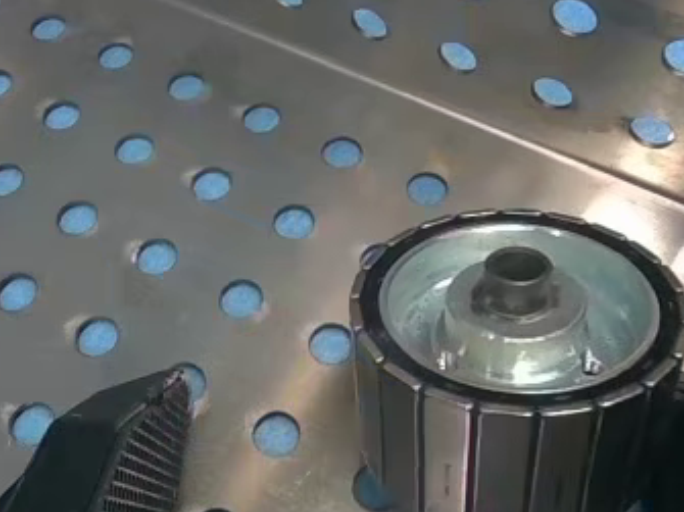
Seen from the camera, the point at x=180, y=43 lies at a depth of 153 mm.
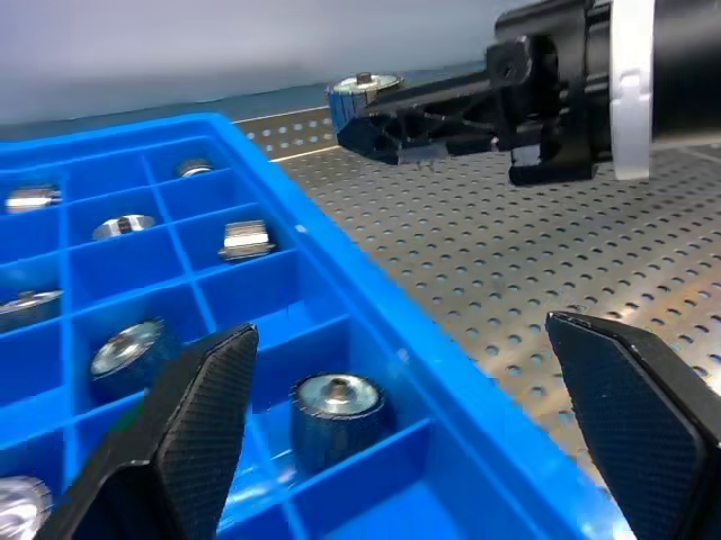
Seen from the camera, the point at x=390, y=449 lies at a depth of 141 mm.
